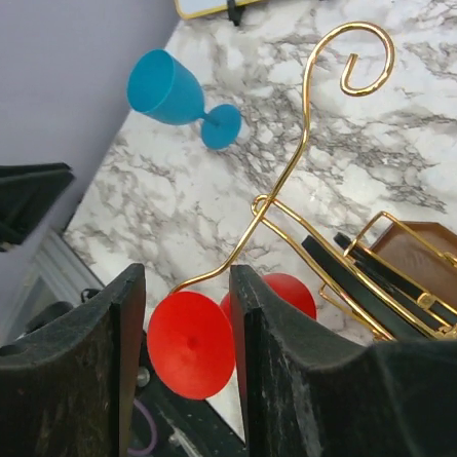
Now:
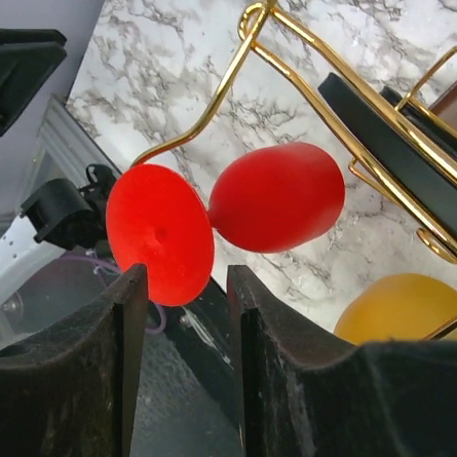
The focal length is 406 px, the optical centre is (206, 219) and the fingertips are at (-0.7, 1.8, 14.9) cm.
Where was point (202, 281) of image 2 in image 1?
[223, 382]
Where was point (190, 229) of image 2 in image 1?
[218, 339]
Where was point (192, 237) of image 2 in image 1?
[218, 344]
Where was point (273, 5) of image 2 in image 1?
[274, 197]
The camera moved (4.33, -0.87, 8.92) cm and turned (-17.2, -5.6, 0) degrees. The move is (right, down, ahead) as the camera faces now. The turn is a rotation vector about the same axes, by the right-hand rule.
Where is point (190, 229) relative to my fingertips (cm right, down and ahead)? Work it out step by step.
Match in image 1: (218, 339)
Lens distortion: small
With the camera's turn undone = (218, 339) rotated by (17.2, 5.6, 0) degrees = (257, 214)
Disparity in x = 257 - 190 = 67 px
Pixels from centre = 257 - 206 = 51 px
Depth = (focal length * move right - pixels from centre * move ahead) / disparity = (406 * 4.33 - 51 * 8.92) / 67 = (1757.98 - 454.92) / 67 = 1303.06 / 67 = 19.4 cm
Right of the camera = (x - centre x) * depth / focal length = (190 - 206) * 19.4 / 406 = -0.8 cm
Down from the camera = (y - centre y) * depth / focal length = (229 - 219) * 19.4 / 406 = 0.5 cm
From the fingertips = (right, down, depth) - fingertips = (-0.8, 0.5, 19.4) - (-0.7, 1.8, 14.9) = (-0.1, -1.3, 4.5) cm
Is that point where the fingertips would close? no
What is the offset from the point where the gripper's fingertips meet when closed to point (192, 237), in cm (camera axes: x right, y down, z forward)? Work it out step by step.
Match in image 1: (218, 344)
Lens distortion: small
With the camera's turn undone = (218, 344) rotated by (17.2, 5.6, 0) degrees = (257, 219)
Disparity in x = 257 - 192 = 65 px
Pixels from centre = 257 - 206 = 51 px
Depth = (focal length * move right - pixels from centre * move ahead) / disparity = (406 * 4.33 - 51 * 8.92) / 65 = (1757.98 - 454.92) / 65 = 1303.06 / 65 = 20.0 cm
Right of the camera = (x - centre x) * depth / focal length = (192 - 206) * 20.0 / 406 = -0.7 cm
Down from the camera = (y - centre y) * depth / focal length = (237 - 219) * 20.0 / 406 = 0.9 cm
From the fingertips = (right, down, depth) - fingertips = (-0.7, 0.9, 20.0) - (-0.7, 1.8, 14.9) = (0.0, -0.9, 5.1) cm
Is that point where the fingertips would close? no
